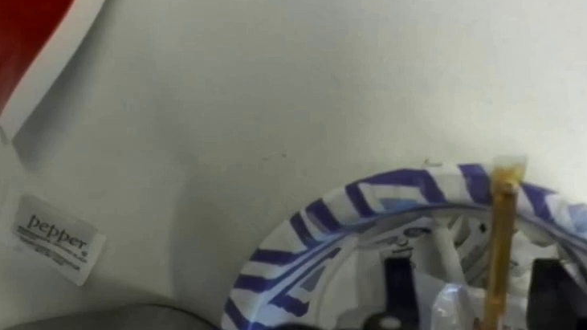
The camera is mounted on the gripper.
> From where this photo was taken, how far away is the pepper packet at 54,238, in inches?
8.6 inches.
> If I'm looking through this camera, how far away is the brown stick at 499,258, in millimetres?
The brown stick at 499,258 sits about 158 millimetres away.
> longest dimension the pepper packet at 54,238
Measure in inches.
1.5 inches end to end.
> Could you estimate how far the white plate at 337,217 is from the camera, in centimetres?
It's about 16.3 centimetres away.
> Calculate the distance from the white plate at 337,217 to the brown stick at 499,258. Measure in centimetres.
Just about 4.5 centimetres.
